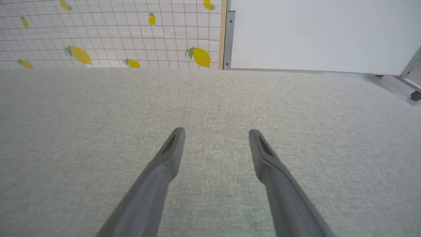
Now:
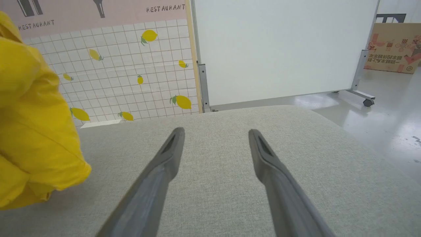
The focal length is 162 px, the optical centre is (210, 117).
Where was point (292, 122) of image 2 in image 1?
[378, 105]
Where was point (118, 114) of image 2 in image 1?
[124, 60]
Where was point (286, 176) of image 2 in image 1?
on the gripper
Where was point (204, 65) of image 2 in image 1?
[233, 12]
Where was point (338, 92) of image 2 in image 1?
[382, 76]
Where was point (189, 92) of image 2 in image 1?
[211, 45]
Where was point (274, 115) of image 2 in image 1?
[346, 89]
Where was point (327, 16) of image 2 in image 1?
out of view
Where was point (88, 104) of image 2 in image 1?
[90, 44]
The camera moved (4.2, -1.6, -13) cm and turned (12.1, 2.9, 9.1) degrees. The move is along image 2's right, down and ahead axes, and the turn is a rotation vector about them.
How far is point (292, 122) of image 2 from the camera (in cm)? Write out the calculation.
Match in image 1: (378, 105)
Lens distortion: too large to triangulate
Depth by eye ≈ 37.3 cm
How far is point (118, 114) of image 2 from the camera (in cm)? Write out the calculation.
Match in image 1: (124, 60)
Lens distortion: small
With the camera's turn undone = (124, 60) rotated by (-12.1, -2.9, -9.1) degrees = (112, 110)
Parallax in x = 112 − 118 = -6 px, too small to triangulate
Depth by eye ≈ 90.9 cm
